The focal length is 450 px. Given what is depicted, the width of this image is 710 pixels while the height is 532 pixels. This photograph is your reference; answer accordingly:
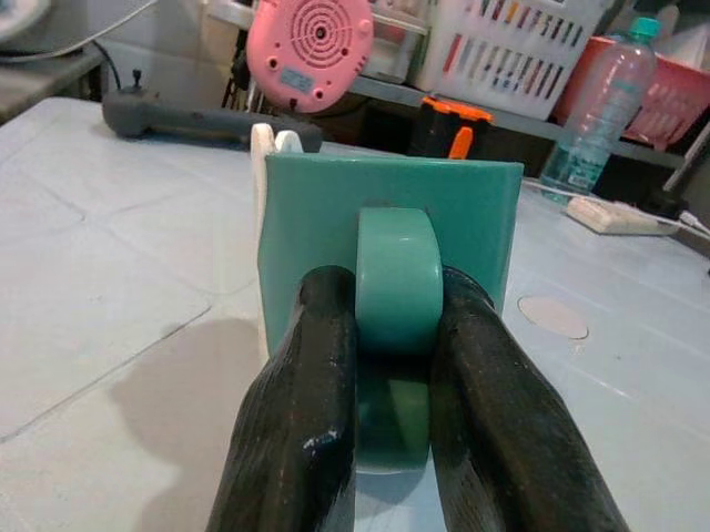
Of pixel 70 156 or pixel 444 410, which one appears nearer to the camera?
pixel 444 410

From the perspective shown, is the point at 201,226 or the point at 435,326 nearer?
the point at 435,326

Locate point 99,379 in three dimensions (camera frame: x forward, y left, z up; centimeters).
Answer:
(16.2, 9.4, -4.2)

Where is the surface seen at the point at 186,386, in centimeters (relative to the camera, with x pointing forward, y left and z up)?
(16.9, 6.5, -4.6)

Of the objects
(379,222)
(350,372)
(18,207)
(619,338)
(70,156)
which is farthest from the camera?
(70,156)

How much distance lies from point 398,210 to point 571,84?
2.166ft

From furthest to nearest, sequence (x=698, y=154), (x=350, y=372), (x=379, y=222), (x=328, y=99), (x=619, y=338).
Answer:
(x=698, y=154) → (x=328, y=99) → (x=619, y=338) → (x=379, y=222) → (x=350, y=372)

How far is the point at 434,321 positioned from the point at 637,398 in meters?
0.219

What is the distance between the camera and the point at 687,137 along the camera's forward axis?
0.770 metres

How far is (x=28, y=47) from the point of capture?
0.510m

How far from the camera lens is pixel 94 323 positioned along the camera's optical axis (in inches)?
7.35

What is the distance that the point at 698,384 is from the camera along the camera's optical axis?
26.4cm

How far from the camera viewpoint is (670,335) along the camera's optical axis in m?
0.316

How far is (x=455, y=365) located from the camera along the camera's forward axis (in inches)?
2.57

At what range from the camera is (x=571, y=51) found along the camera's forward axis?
608 mm

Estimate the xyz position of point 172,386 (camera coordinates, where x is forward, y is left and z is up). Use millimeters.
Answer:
(168, 70, -46)

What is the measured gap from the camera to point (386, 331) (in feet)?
0.247

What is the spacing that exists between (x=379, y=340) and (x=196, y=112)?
0.402 m

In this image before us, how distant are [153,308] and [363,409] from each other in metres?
0.157

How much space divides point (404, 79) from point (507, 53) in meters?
0.141

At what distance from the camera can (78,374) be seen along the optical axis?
16.2 cm

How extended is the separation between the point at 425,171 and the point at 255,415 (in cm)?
6.4
